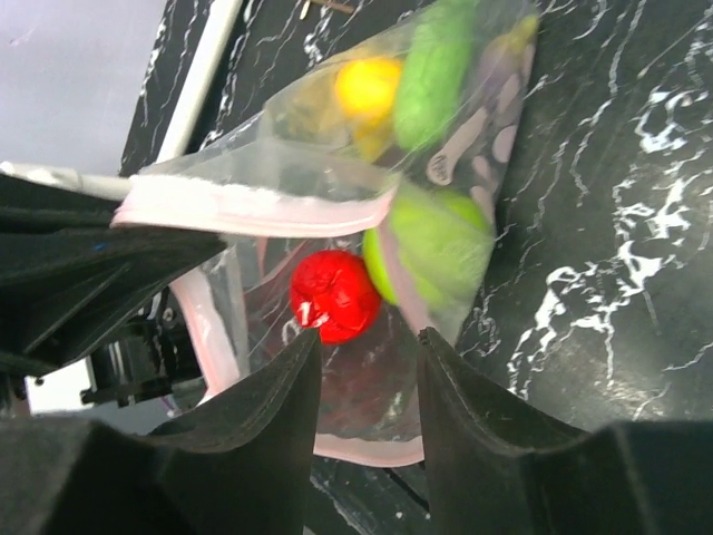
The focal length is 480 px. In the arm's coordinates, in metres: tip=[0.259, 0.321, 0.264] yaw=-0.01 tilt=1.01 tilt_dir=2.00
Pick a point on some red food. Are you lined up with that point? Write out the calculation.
Red food: at (335, 298)
Spot straight below the gripper: (555, 297)
Offset right in the picture: about -0.100 m
Offset up in the picture: about 0.004 m
Picture right, in the arm's axes = (cos(yaw), sin(yaw)) = (cos(-0.01), sin(-0.01)) = (1.000, -0.010)
Picture up, in the arm's axes = (-sin(yaw), cos(yaw)) = (0.010, 1.000)
Move = offset right * picture right + offset up * picture up = -0.100 * (1.000, -0.010) + 0.004 * (0.010, 1.000) = (-0.100, 0.005) m
Goal = tip + move = (0.259, 0.321) + (-0.100, 0.005) = (0.159, 0.326) m
Distance to move = sqrt((-0.100)^2 + 0.005^2) = 0.100 m
Lined up (within 0.02 m)? 0.100 >= 0.02, so no
